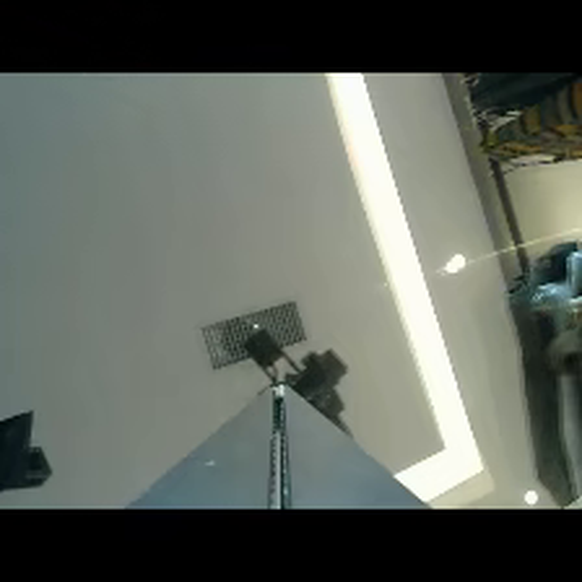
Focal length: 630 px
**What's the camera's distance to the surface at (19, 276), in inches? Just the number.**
17.3

